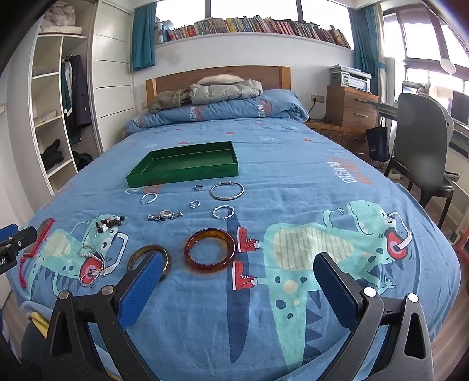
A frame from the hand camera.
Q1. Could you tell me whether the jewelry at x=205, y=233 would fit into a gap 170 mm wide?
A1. yes

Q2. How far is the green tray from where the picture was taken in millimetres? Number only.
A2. 551

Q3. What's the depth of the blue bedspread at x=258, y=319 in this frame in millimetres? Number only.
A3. 172

